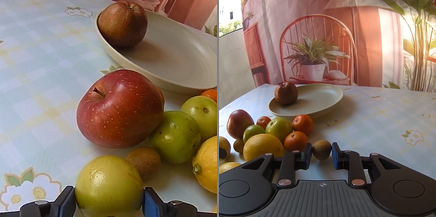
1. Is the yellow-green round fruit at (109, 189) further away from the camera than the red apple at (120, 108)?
No.
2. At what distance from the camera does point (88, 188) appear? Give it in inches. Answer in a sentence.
The distance from the camera to point (88, 188) is 5.0 in.
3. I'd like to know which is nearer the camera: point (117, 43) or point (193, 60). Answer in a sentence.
Point (117, 43) and point (193, 60) differ in depth, and the closer of them is point (117, 43).
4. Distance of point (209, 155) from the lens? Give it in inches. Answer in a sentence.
The estimated depth of point (209, 155) from the camera is 7.3 in.
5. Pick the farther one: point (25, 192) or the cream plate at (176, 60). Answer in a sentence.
In this photo, of point (25, 192) and the cream plate at (176, 60), the more distant one is the cream plate at (176, 60).
